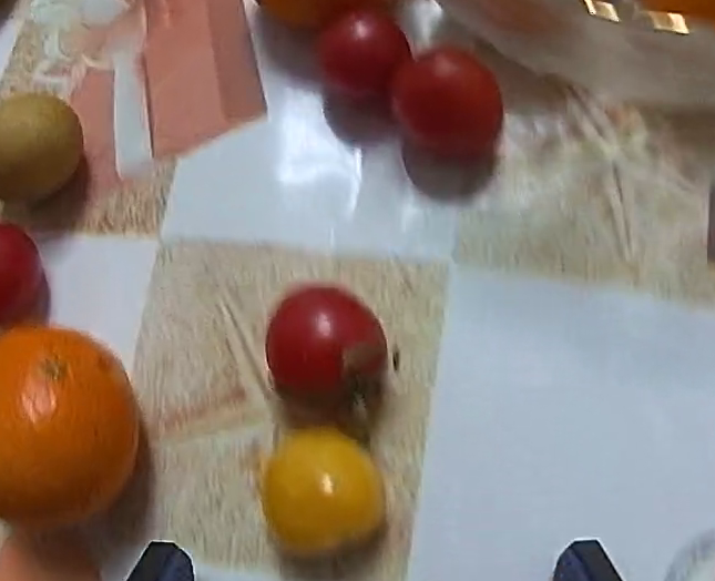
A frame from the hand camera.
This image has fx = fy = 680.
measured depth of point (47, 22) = 0.171 m.
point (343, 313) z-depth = 0.118 m.
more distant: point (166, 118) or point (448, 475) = Point (166, 118).
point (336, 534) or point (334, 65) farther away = Point (334, 65).
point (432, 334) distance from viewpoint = 0.133 m.
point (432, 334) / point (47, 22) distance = 0.140 m.
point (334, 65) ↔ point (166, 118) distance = 0.044 m.
